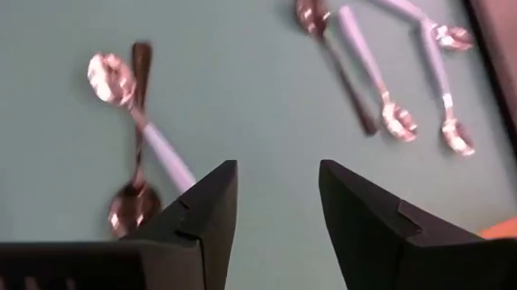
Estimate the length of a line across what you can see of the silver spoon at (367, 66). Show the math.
True span ≈ 15.2 cm
Opposite edges: (338, 15), (410, 141)
Span in the image = √((410 − 338)² + (141 − 15)²) = 145 px
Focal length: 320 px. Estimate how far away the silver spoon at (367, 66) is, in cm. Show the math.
Distance = focal length × true span / span in the image = 320 × 15.2 / 145 = 33.5 cm
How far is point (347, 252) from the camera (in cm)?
8.7
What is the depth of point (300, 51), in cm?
31.9
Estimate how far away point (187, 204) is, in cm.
7.3
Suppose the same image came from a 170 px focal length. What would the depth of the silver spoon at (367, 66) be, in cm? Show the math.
Distance = focal length × true span / span in the image = 170 × 15.2 / 145 = 17.8 cm
